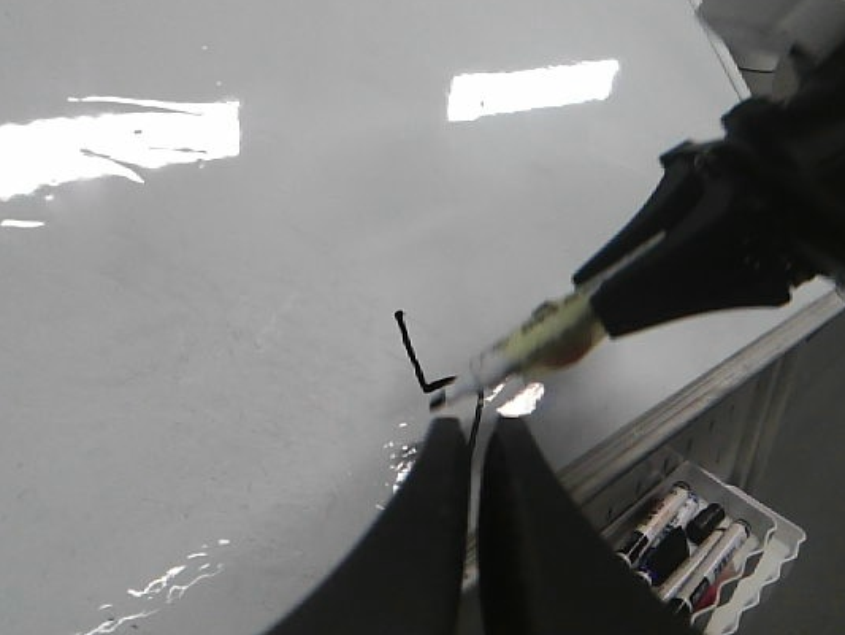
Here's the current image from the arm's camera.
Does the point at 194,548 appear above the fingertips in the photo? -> No
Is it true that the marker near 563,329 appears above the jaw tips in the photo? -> Yes
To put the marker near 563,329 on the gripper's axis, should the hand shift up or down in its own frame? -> Down
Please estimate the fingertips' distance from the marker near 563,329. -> About 18.5 cm
